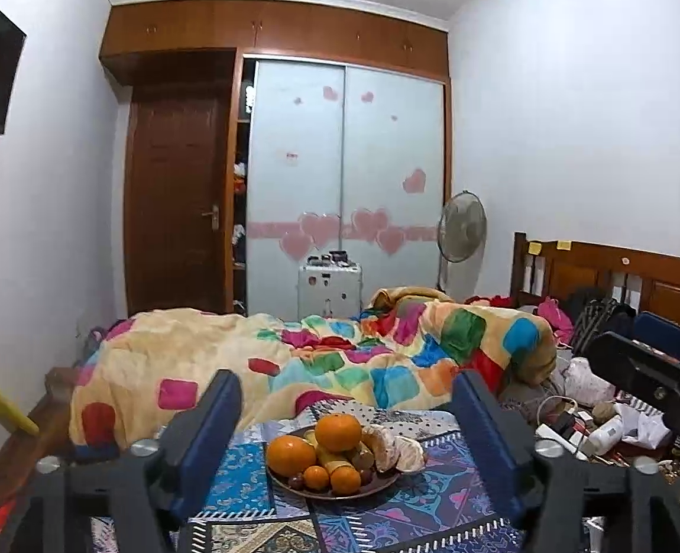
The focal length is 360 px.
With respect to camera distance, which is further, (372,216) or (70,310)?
(372,216)

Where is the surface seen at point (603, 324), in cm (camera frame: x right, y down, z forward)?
(93.5, 17.0, 103.8)

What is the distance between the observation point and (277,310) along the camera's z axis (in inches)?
92.44

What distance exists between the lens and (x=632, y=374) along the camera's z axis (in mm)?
101

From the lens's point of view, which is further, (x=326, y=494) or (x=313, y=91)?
(x=313, y=91)

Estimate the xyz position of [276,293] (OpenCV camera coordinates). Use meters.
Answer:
(-0.412, 0.110, 2.336)

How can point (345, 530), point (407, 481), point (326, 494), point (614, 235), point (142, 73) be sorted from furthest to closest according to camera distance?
point (142, 73) → point (614, 235) → point (407, 481) → point (326, 494) → point (345, 530)

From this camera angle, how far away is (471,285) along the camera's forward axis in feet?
7.57

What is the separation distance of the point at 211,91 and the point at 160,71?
0.48m

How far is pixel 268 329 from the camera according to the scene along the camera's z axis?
1.19 metres

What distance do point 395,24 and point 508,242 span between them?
180.9cm

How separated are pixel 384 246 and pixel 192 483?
95.82 inches

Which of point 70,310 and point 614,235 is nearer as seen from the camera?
point 614,235

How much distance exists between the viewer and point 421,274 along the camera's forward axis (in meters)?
2.55

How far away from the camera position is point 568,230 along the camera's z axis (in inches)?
58.66

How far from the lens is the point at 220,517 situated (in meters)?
0.35

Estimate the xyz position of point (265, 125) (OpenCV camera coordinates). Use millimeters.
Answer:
(-484, -978, 2188)

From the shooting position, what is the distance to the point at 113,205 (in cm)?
248.7

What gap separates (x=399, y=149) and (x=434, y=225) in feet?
1.96

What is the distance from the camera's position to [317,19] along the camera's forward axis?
2.09 m

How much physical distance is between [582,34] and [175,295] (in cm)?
322.4

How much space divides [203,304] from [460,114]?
2435mm

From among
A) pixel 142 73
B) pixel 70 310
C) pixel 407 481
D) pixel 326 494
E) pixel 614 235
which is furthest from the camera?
pixel 142 73
